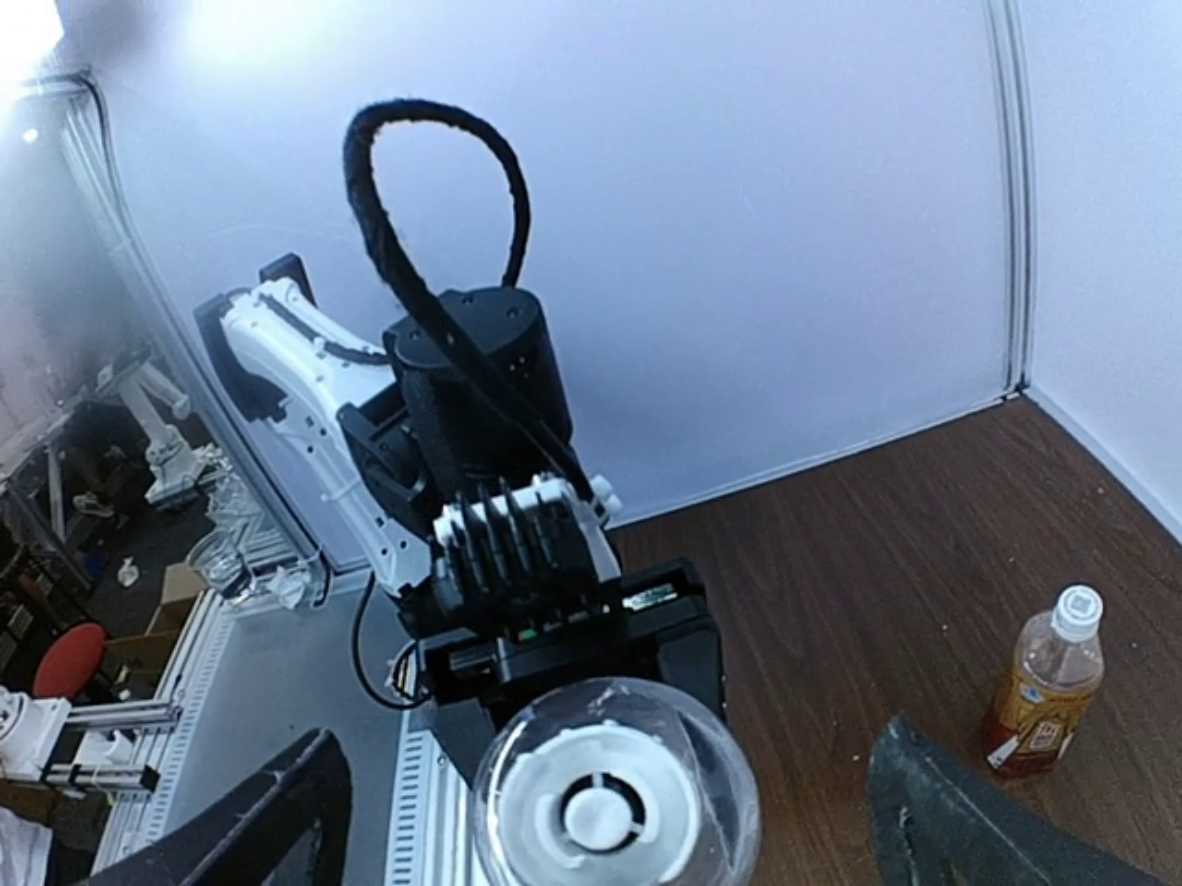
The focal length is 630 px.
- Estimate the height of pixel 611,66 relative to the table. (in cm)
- 48.6 centimeters
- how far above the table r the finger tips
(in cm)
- 39.9 centimeters
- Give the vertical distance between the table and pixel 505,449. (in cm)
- 37.7 centimeters
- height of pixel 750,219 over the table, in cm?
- 29.7 centimeters
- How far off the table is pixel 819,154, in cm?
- 34.9 centimeters
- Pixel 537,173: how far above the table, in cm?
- 40.6 centimeters
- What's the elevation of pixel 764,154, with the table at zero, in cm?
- 36.2 centimeters
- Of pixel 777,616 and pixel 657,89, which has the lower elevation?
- Pixel 777,616
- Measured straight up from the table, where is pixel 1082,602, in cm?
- 18.4 centimeters
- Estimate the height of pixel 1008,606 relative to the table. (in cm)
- 0.0 centimeters
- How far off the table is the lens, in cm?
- 49.3 centimeters
